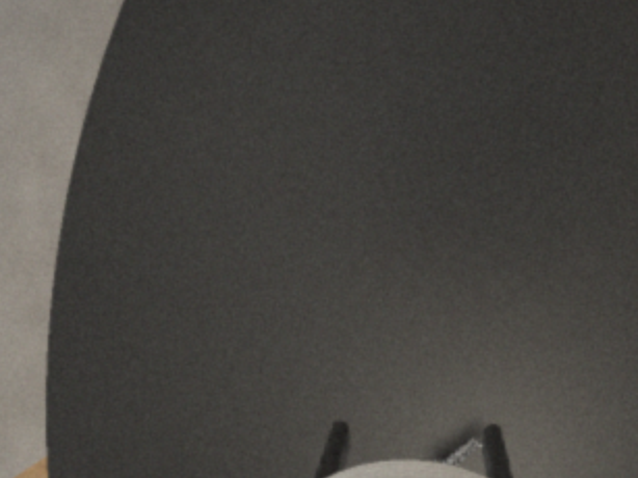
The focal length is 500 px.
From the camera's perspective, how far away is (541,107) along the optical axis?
190 millimetres

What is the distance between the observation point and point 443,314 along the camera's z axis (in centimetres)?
21.4

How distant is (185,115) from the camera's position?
250mm

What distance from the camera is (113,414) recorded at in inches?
11.70

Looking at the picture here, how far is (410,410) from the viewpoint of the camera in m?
0.23

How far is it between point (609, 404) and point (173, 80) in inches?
10.70

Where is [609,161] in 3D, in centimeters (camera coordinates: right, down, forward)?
(12.0, -3.6, 18.2)

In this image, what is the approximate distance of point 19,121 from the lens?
471 mm

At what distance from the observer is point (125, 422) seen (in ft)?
0.96

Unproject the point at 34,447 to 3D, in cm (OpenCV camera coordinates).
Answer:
(-46.3, 30.2, 65.0)

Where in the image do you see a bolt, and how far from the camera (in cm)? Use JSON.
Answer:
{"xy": [462, 452], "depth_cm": 21.0}

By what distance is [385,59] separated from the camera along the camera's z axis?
212 millimetres
